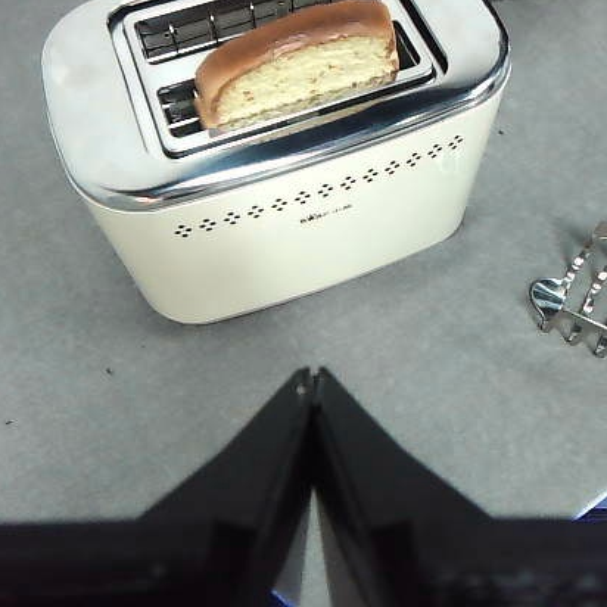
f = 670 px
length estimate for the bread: 4 inches
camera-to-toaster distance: 14 inches
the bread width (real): 2 inches
